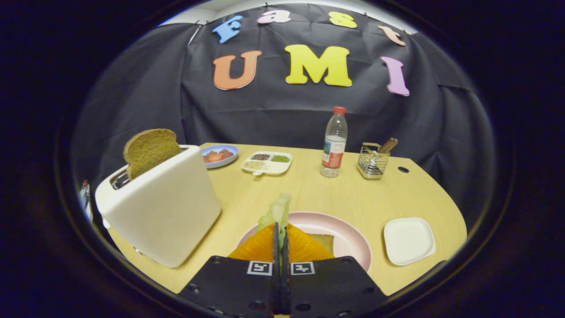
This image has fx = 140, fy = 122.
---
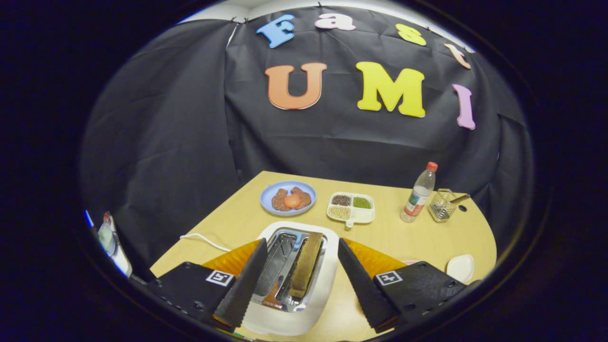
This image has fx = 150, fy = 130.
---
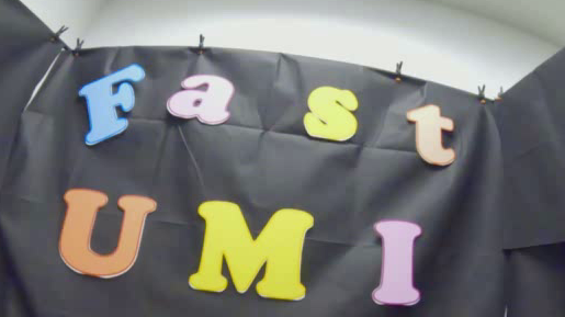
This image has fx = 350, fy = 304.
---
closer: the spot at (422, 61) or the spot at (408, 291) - The spot at (408, 291).
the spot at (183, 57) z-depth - 53.8 inches.
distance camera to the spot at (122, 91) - 49.6 inches.
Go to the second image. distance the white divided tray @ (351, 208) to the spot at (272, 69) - 34.0 inches.
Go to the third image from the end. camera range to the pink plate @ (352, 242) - 7.1 inches.
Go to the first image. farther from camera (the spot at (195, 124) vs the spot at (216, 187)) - The spot at (195, 124).
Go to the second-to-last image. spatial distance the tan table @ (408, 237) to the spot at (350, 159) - 20.2 inches.
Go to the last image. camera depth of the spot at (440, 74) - 55.9 inches.
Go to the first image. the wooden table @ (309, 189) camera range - 14.6 inches.
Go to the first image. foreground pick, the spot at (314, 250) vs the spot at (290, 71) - The spot at (314, 250).
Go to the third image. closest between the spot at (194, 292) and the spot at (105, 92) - The spot at (194, 292).
